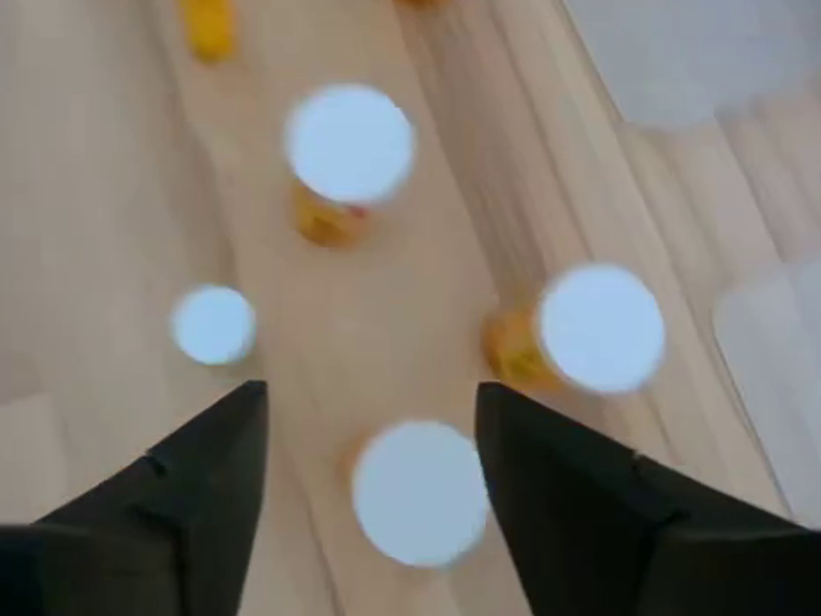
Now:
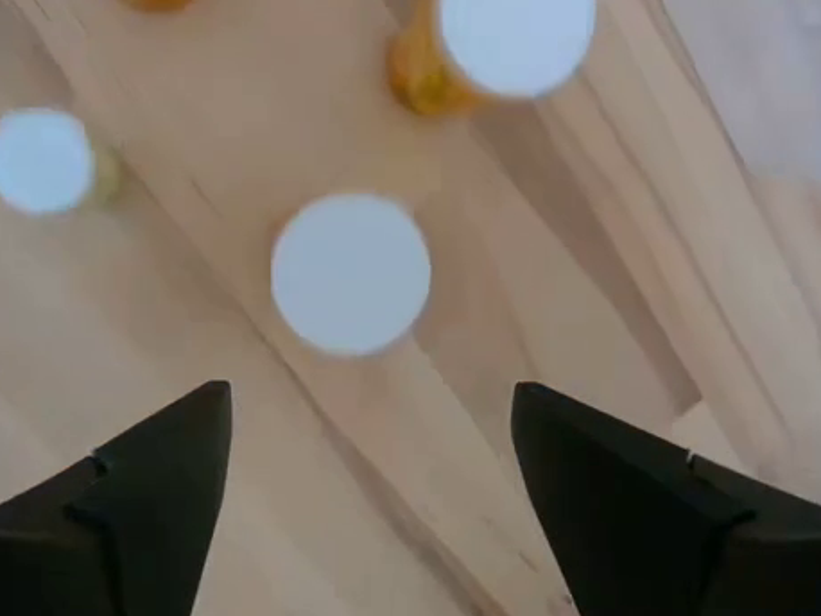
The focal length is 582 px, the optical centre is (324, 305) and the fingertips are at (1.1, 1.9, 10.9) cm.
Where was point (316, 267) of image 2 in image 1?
[395, 480]
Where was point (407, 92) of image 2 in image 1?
[497, 357]
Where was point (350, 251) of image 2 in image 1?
[426, 474]
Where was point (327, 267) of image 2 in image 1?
[404, 483]
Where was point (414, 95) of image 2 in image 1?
[503, 363]
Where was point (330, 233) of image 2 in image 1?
[414, 454]
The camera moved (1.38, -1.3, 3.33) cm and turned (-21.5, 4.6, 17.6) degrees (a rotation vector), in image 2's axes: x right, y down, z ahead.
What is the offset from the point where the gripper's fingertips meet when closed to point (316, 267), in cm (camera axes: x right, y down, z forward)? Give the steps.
Match in image 1: (395, 480)
Lens distortion: small
Corrected for the turn = (395, 480) rotated by (21.5, -4.6, -17.6) degrees = (361, 238)
Parallax in x = 361 − 316 = 45 px
Pixels from centre = 361 − 324 = 37 px
Depth = (focal length × move right − pixels from centre × move ahead) / parallax = (582 × 1.38 − 37 × 3.33) / 45 = (803.16 − 123.21) / 45 = 679.95 / 45 = 15.1 cm
Right of the camera = (x − centre x) × depth / focal length = (316 − 324) × 15.1 / 582 = -0.2 cm
Down from the camera = (y − centre y) × depth / focal length = (267 − 305) × 15.1 / 582 = -1.0 cm
From the fingertips = (right, down, depth) − fingertips = (-0.2, -1.0, 15.1) − (1.1, 1.9, 10.9) = (-1.3, -2.9, 4.2) cm
Between the fingers? no
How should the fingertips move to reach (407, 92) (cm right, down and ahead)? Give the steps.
Match in image 1: (497, 357)
Lens distortion: small
Corrected for the turn = (497, 357) rotated by (21.5, -4.6, -17.6) degrees = (429, 88)
Parallax in x = 429 − 407 = 22 px
Pixels from centre = 429 − 324 = 105 px
Depth = (focal length × move right − pixels from centre × move ahead) / parallax = (582 × 1.38 − 105 × 3.33) / 22 = (803.16 − 349.65) / 22 = 453.51 / 22 = 20.6 cm
Right of the camera = (x − centre x) × depth / focal length = (407 − 324) × 20.6 / 582 = 2.9 cm
Down from the camera = (y − centre y) × depth / focal length = (92 − 305) × 20.6 / 582 = -7.5 cm
From the fingertips = (right, down, depth) − fingertips = (2.9, -7.5, 20.6) − (1.1, 1.9, 10.9) = (1.8, -9.4, 9.7) cm
Between the fingers? no
